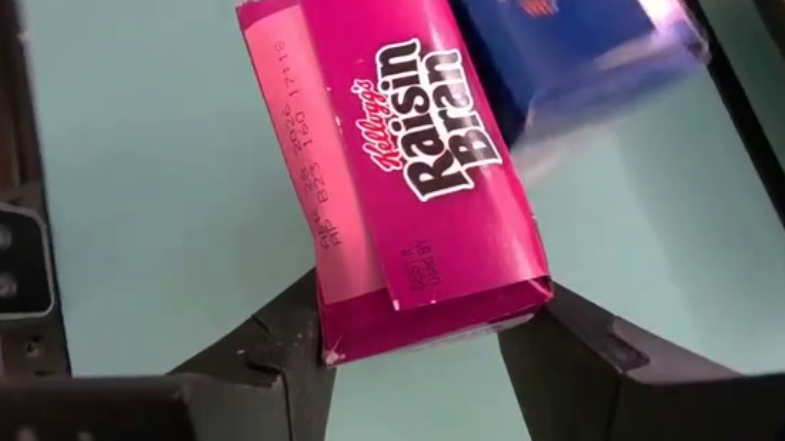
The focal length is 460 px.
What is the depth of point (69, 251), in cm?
19.0
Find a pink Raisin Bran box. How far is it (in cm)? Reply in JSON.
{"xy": [431, 259], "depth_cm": 7.3}
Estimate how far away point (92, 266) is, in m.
0.190
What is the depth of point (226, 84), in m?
0.209
